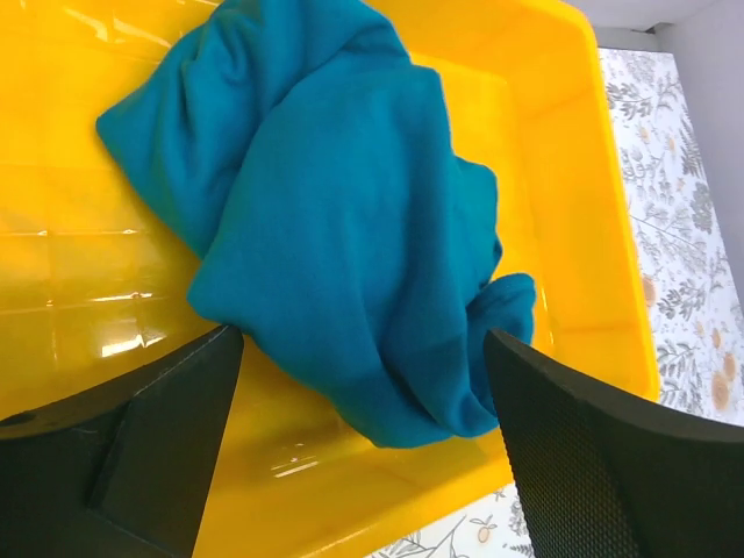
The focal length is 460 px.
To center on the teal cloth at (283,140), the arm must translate left.
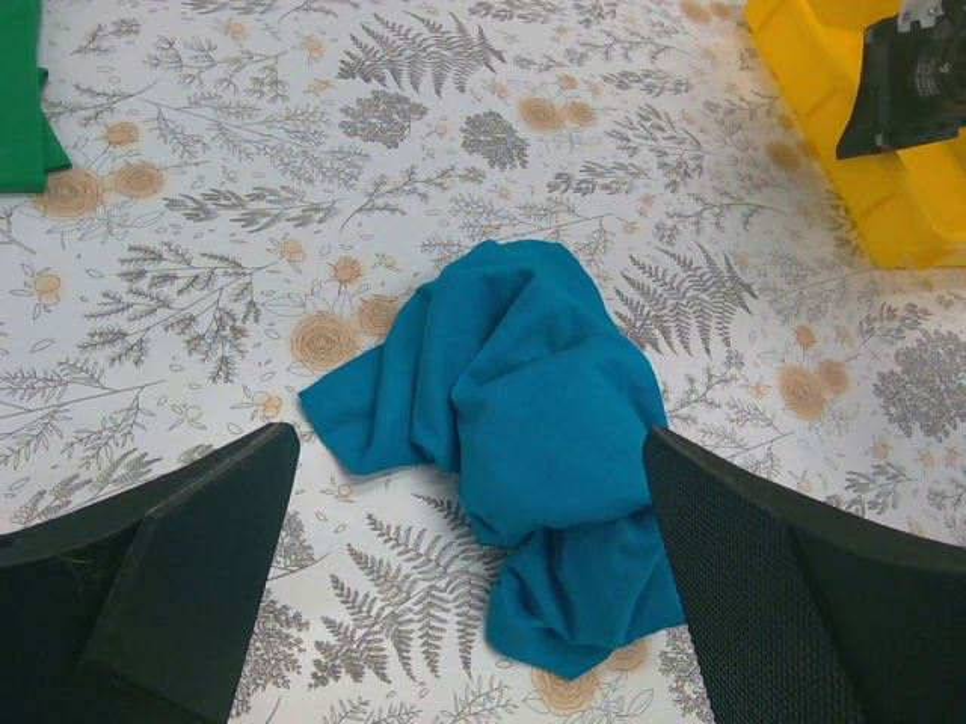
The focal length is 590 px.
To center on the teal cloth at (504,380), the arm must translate right.
